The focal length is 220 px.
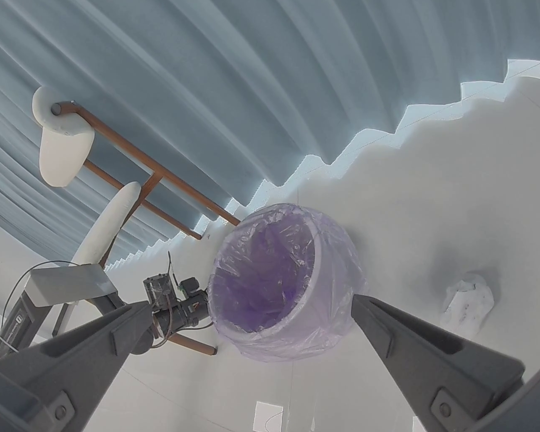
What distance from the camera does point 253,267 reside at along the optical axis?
42.3 centimetres

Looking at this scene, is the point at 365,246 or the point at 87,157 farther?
the point at 87,157

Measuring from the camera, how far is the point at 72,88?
0.504m

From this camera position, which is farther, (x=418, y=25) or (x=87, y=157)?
(x=87, y=157)

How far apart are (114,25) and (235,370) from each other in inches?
37.86

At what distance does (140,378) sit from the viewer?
71.5 cm

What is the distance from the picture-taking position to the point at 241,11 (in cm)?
36.1

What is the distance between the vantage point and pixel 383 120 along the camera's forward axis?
1.857 feet

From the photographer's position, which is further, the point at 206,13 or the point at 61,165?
the point at 61,165

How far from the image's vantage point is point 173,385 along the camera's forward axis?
23.65 inches

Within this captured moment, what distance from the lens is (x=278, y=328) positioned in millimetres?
261

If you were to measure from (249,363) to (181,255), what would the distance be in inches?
27.38

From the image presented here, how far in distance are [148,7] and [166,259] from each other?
1.120 metres

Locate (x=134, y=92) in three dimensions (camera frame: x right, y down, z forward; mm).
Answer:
(-416, -376, 529)

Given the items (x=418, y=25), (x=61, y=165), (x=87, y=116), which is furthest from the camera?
(x=61, y=165)

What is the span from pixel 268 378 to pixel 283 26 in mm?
845

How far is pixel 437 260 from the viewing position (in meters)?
0.368

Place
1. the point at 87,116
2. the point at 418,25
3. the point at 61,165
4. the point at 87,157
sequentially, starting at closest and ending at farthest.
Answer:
the point at 418,25, the point at 87,116, the point at 61,165, the point at 87,157

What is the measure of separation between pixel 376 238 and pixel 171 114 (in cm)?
69.1

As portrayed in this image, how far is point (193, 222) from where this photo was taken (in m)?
1.017

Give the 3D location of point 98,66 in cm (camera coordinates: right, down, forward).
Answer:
(-51.3, -44.3, 44.3)

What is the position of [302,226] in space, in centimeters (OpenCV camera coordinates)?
(5.1, 1.7, 33.9)

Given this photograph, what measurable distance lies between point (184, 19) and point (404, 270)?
80.5cm
